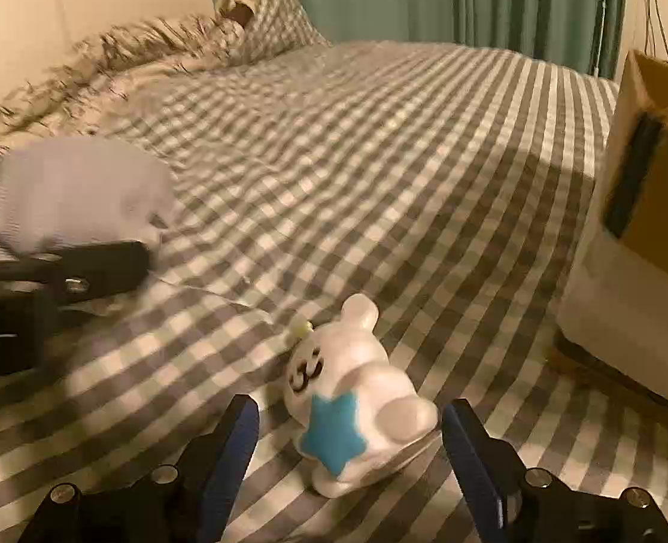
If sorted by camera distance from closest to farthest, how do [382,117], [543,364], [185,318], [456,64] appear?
1. [543,364]
2. [185,318]
3. [382,117]
4. [456,64]

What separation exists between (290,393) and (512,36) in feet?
7.201

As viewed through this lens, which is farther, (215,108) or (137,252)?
(215,108)

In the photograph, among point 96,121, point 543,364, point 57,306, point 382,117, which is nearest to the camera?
point 57,306

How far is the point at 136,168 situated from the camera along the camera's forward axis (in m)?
0.123

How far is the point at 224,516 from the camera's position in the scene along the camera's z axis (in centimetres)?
7.3

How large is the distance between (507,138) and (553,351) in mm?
194

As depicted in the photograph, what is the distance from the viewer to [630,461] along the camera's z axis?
0.090m

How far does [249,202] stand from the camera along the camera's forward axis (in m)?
0.239

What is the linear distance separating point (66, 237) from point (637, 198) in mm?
168

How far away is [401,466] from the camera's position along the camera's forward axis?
111mm

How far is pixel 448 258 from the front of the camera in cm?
19.2

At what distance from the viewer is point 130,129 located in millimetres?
288

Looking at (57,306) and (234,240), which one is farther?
(234,240)

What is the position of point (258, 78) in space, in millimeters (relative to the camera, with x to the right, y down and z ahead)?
(-93, -239, 406)

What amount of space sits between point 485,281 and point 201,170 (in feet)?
0.717

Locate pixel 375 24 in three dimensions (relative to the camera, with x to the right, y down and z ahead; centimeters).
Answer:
(13.6, -90.8, 112.7)

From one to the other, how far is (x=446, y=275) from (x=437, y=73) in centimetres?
31.3

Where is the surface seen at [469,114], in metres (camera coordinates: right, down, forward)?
(0.118, -0.142, 0.293)

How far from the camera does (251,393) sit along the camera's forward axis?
149 millimetres

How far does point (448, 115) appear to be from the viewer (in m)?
0.295

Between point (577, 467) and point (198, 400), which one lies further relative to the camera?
point (198, 400)

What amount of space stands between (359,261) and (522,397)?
0.109 metres
